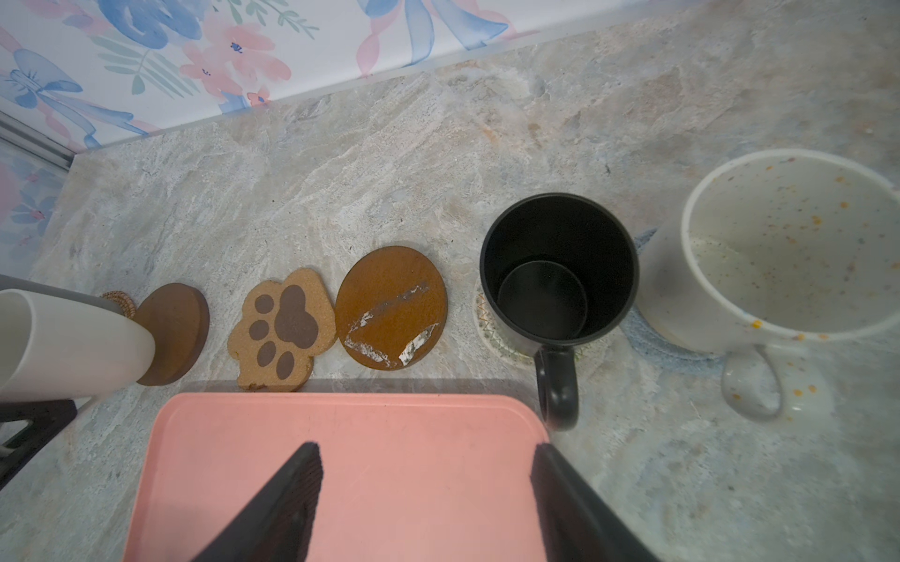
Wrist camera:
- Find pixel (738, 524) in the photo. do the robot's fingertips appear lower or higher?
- higher
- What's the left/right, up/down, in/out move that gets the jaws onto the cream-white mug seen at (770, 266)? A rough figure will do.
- 23 cm right, then 0 cm up, then 13 cm forward
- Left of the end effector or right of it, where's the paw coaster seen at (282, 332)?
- left
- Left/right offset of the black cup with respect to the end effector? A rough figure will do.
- 10 cm right
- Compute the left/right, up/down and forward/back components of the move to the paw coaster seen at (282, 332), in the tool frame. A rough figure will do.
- 16 cm left, then 11 cm down, then 21 cm forward
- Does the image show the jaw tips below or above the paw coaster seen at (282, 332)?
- below
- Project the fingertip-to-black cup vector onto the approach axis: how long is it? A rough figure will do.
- 18 cm
